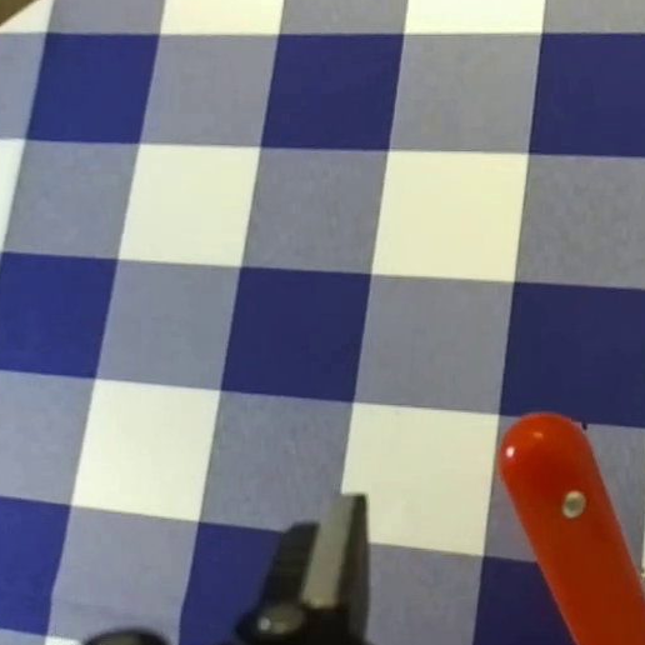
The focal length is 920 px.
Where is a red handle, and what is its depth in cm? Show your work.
Pixel: (549, 471)
Endpoints: (551, 592), (632, 562)
Apparent size = sqrt((632 - 551)**2 + (592 - 562)**2) = 86 px
Physical size ~ 1.6 cm
Depth = focal length * physical size / apparent size = 920 * 1.6 / 86 = 17.1 cm
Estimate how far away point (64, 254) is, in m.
0.304
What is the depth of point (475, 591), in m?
0.259
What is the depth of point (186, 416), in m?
0.286
